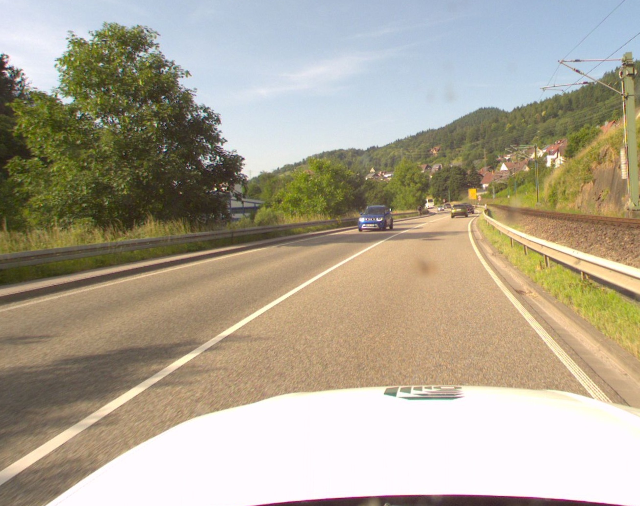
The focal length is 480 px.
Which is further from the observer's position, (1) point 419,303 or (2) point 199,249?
(2) point 199,249

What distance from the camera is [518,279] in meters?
9.01

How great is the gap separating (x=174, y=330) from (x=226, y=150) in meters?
17.8

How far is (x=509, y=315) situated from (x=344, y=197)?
1262 inches

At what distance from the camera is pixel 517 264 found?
10.4 m

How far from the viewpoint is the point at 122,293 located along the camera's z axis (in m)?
8.99

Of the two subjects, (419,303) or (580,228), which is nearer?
(419,303)

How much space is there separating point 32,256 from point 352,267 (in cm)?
683

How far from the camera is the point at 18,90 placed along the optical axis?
18245 millimetres

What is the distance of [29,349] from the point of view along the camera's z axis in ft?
19.2

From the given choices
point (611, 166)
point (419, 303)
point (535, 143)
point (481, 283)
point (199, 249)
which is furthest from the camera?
point (535, 143)

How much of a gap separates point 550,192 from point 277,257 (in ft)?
120

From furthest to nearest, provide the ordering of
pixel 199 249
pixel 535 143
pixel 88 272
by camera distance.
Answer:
pixel 535 143
pixel 199 249
pixel 88 272

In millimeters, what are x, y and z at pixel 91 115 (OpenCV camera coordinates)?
(-7939, -4975, 18718)

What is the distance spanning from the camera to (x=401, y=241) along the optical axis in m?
18.5

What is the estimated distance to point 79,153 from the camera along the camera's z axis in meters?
17.8

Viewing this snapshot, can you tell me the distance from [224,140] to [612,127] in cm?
2228

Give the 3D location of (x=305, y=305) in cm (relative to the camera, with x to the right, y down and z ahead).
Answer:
(-15, 76, 745)

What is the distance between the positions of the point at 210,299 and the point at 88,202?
1323 cm

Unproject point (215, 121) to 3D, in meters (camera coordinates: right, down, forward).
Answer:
(-4.07, -5.34, 20.28)

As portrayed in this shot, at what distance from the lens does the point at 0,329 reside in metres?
6.81

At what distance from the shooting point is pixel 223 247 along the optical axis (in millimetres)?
16386

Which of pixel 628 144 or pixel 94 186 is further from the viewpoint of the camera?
pixel 628 144
